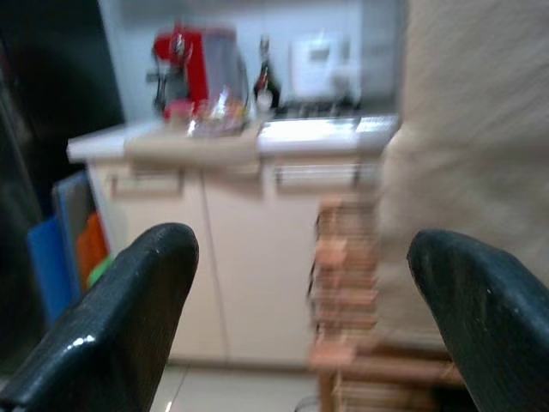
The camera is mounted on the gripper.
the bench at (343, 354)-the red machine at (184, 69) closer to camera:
The bench
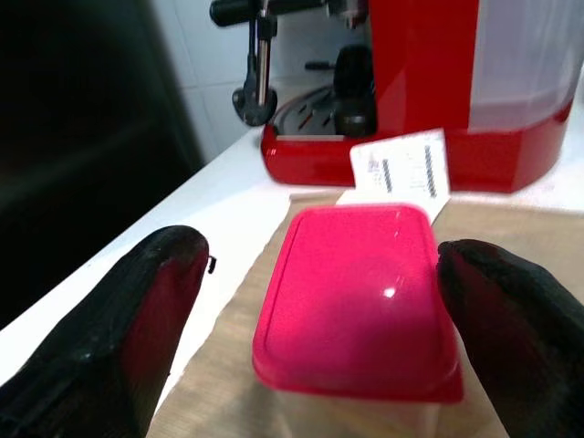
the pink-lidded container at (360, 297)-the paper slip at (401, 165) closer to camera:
The pink-lidded container
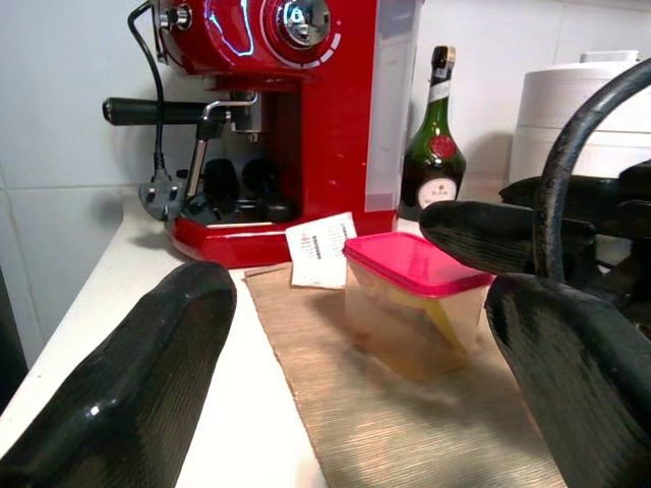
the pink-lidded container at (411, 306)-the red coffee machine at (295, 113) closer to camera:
The pink-lidded container
